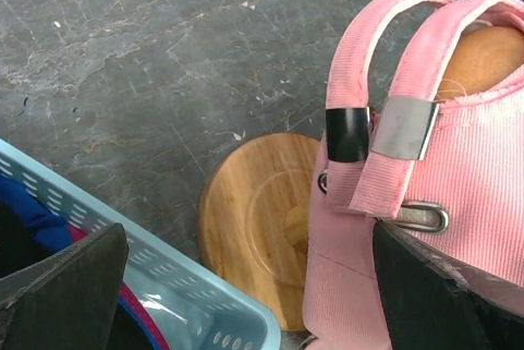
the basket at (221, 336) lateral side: Left
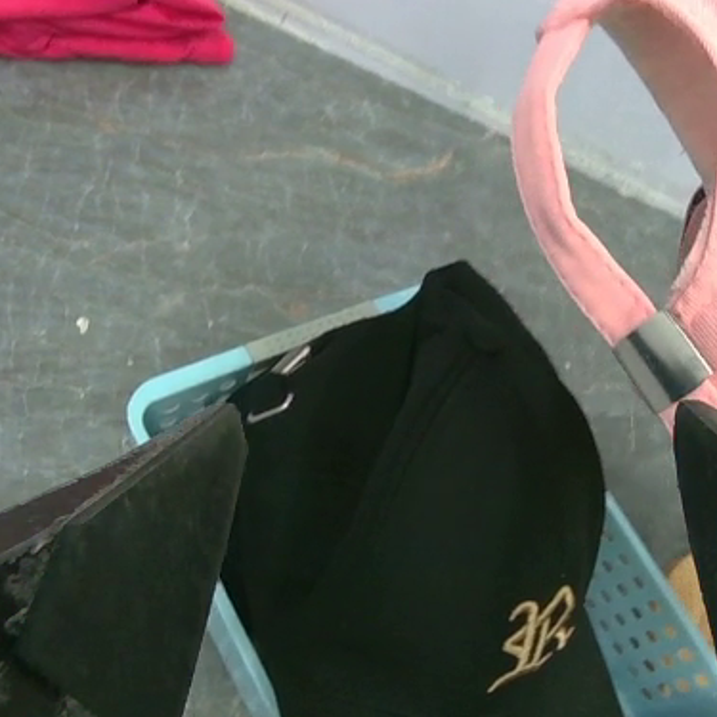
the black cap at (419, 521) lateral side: Left
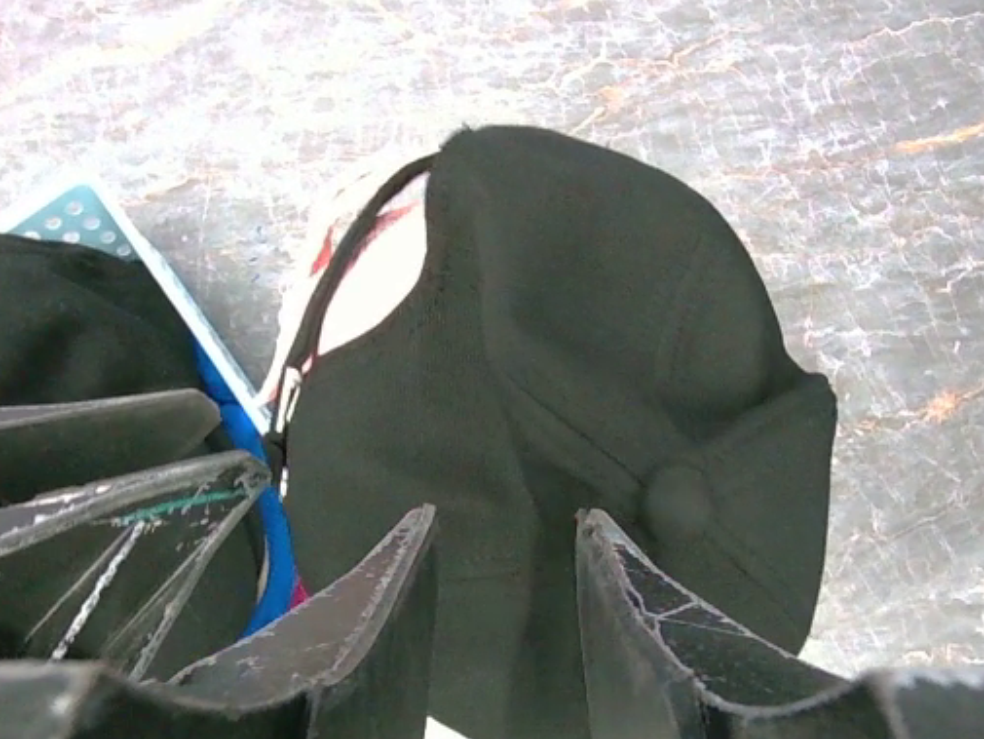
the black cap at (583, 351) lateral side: Right
